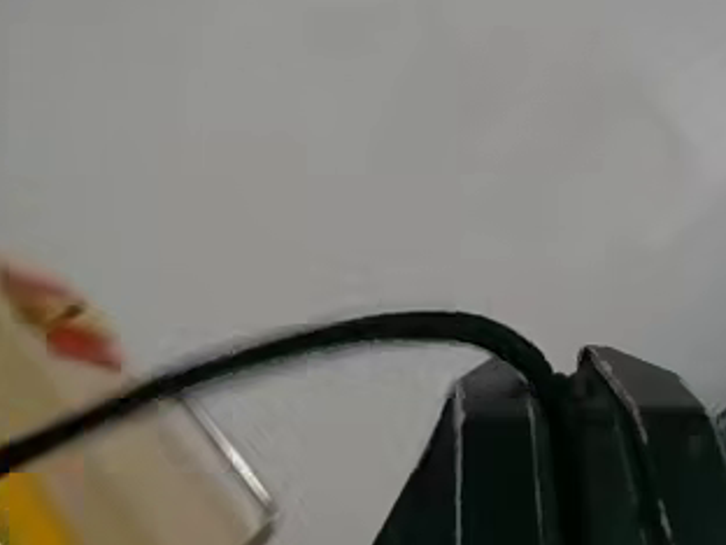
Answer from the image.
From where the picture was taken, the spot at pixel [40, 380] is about 0.385 metres away.
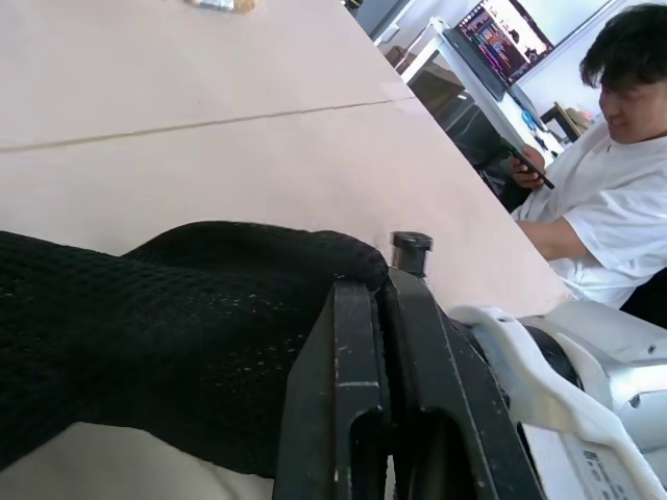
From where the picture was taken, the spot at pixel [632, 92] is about 0.849 metres away.
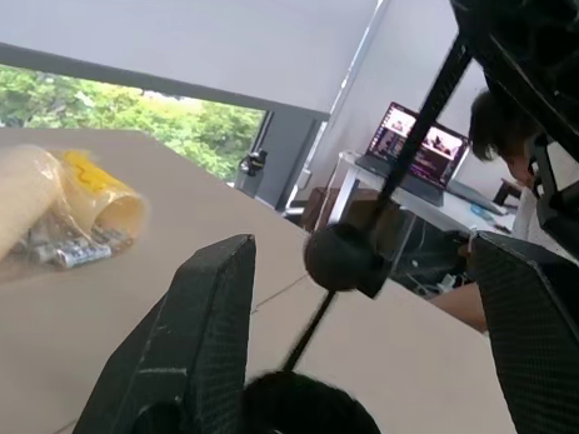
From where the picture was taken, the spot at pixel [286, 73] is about 1.122 metres away.
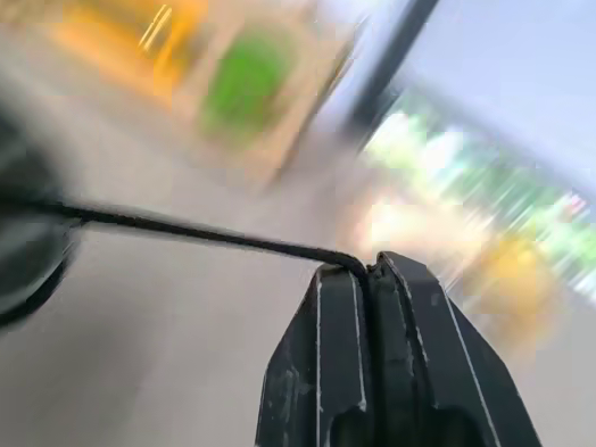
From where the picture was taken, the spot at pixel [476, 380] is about 0.059 metres away.
